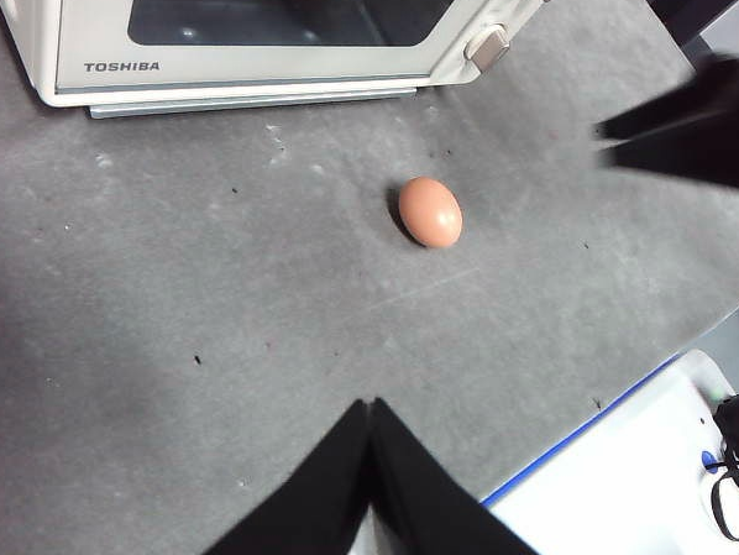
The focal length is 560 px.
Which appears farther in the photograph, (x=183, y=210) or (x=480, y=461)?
(x=480, y=461)

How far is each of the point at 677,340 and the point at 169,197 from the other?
48.3 centimetres

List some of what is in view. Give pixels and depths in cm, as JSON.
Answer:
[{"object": "egg", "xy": [431, 211], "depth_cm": 42.6}]

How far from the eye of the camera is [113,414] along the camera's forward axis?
287 mm

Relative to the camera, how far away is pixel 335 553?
82 millimetres

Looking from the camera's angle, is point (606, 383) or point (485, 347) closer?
point (485, 347)

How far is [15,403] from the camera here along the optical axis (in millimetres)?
269

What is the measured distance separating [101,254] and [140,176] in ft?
0.198

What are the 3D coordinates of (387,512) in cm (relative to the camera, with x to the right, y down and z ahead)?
(0.3, 3.8, 9.2)

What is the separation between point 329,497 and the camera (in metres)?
0.081

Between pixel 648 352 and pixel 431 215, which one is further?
pixel 648 352

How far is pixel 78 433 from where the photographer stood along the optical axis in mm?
276

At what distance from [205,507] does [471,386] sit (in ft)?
0.655

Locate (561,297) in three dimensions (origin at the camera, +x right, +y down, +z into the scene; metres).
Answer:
(0.170, 0.018, 0.497)

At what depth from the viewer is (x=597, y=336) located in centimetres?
49.6

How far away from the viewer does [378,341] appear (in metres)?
0.384

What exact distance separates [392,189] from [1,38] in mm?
279

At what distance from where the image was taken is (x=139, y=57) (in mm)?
311
